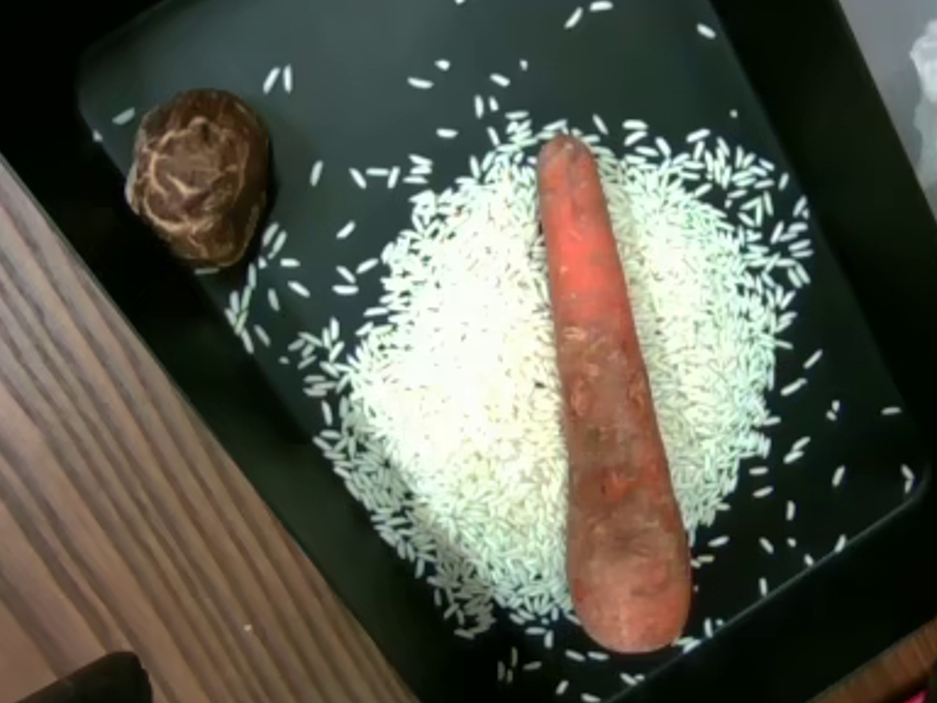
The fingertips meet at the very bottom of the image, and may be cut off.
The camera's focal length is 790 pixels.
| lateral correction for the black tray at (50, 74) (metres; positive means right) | -0.123 |
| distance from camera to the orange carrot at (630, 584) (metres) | 0.219 |
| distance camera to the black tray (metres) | 0.197 |
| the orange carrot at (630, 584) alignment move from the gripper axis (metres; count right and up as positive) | +0.025, -0.066 |
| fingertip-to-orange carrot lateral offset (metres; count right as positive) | +0.025 |
